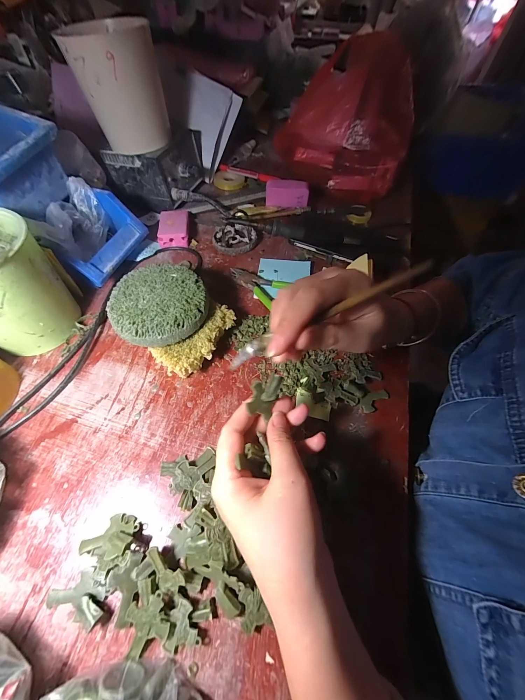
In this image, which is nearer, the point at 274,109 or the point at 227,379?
the point at 227,379

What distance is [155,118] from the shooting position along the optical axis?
1.293 feet

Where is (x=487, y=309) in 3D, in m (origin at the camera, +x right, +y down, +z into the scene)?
(0.247, -0.045, 0.299)

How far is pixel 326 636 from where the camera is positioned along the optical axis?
13.9cm

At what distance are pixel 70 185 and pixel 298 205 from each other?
0.336 meters

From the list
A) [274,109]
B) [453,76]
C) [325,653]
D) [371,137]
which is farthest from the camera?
[274,109]

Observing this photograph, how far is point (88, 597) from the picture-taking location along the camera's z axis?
0.202 meters

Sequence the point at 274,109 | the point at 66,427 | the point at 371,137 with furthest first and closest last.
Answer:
the point at 274,109 → the point at 371,137 → the point at 66,427

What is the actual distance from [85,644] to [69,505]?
0.097 m

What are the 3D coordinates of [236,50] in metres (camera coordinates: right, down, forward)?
(-0.057, -0.656, 0.595)

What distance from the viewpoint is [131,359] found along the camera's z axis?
321 mm

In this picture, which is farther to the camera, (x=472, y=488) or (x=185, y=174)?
(x=185, y=174)

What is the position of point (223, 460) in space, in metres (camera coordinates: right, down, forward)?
(-0.027, 0.077, 0.190)

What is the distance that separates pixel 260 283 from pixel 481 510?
32.1 cm

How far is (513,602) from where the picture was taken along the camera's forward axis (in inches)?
6.22

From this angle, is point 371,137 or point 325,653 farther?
point 371,137

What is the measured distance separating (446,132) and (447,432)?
0.716 meters

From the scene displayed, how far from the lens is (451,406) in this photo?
264 millimetres

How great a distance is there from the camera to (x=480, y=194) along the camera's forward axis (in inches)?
28.87

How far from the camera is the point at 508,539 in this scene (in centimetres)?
17.8

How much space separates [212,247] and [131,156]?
18.0 cm

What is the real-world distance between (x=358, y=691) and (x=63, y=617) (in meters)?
0.210

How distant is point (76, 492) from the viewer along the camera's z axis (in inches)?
9.76
